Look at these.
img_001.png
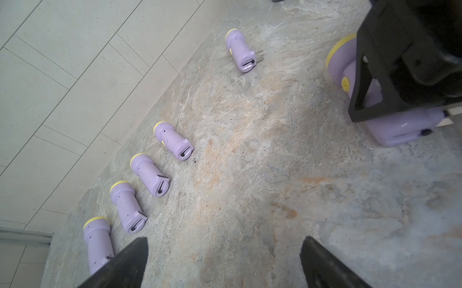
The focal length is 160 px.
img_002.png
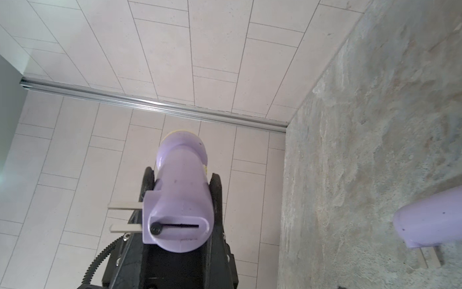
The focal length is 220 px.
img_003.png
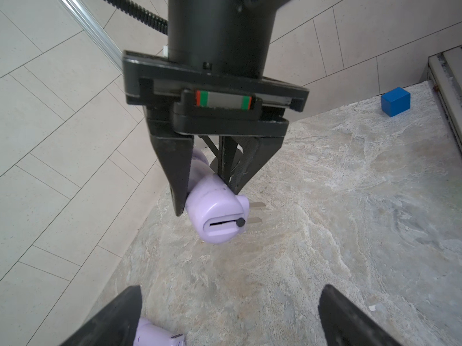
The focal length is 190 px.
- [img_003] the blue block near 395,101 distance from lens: 33.6cm
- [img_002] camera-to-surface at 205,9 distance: 49.9cm
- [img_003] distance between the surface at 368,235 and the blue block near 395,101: 23.2cm
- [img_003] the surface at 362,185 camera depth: 30.0cm
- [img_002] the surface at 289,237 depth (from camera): 58.0cm
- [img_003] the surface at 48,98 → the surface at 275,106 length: 63.9cm
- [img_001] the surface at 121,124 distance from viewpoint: 57.2cm
